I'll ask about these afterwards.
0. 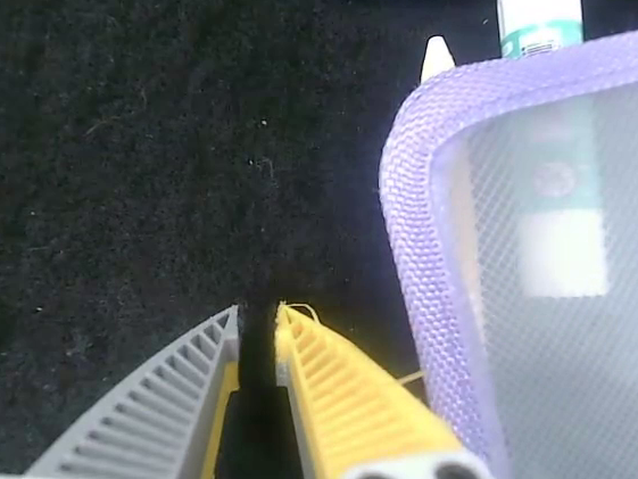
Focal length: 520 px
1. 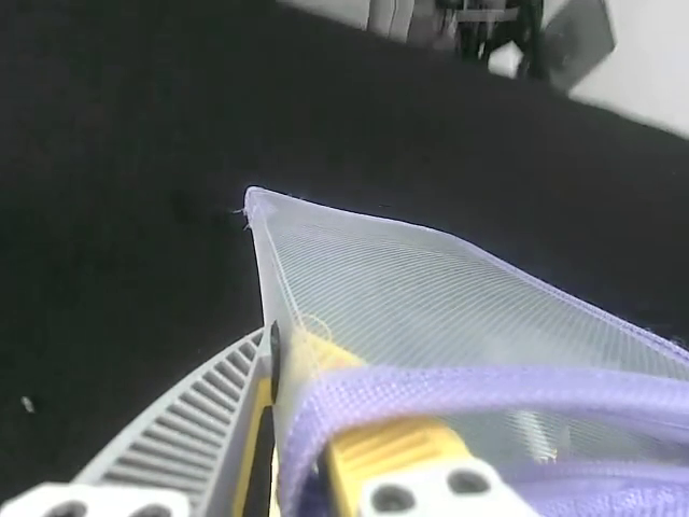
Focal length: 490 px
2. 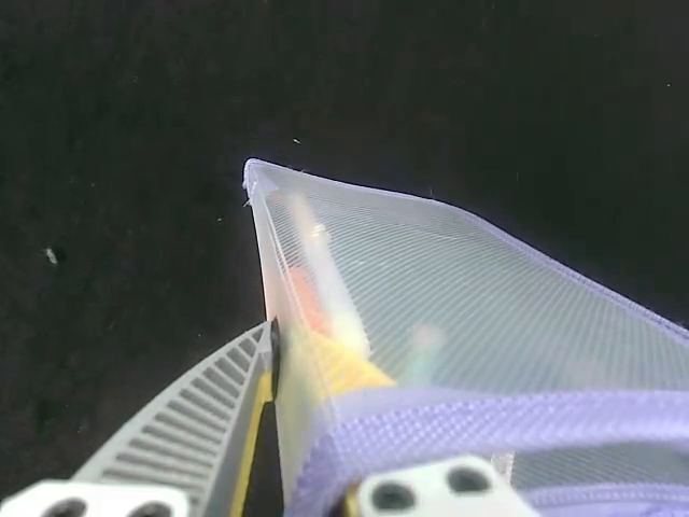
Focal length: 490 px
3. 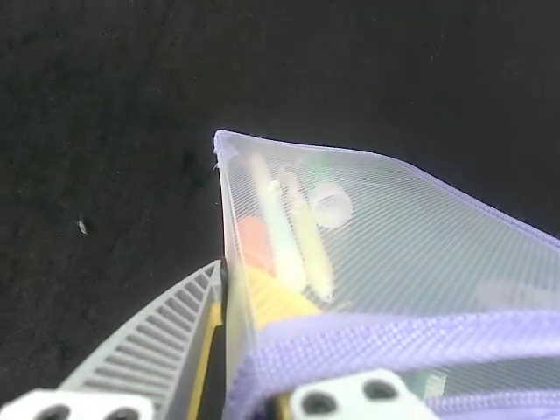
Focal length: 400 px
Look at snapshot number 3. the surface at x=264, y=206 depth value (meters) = 0.207
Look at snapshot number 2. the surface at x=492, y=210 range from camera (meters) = 0.295
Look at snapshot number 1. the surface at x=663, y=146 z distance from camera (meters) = 0.429
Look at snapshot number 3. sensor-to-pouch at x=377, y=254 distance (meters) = 0.202
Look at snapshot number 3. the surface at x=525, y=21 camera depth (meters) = 0.281
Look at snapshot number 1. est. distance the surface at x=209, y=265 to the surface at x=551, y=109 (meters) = 0.310
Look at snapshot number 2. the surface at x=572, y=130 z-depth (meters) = 0.299
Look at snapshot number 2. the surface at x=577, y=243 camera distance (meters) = 0.306
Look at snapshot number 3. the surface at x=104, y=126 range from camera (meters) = 0.247
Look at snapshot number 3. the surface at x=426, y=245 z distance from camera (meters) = 0.213
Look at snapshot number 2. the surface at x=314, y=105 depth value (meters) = 0.272
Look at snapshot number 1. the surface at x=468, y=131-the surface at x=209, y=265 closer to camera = surface at x=209, y=265
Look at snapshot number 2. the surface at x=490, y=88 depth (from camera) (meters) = 0.288
